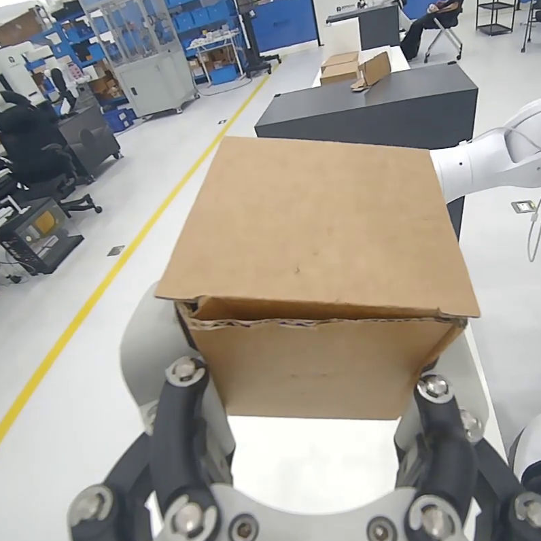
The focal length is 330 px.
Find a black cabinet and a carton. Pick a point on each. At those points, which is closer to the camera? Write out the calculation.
Black cabinet: pixel (377, 106), depth ~ 103.0 cm
Carton: pixel (317, 262), depth ~ 8.9 cm
Comparison: 8.9 < 103.0
Closer: carton
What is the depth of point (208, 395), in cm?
9.2
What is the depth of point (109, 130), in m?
4.06
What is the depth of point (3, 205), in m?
2.50
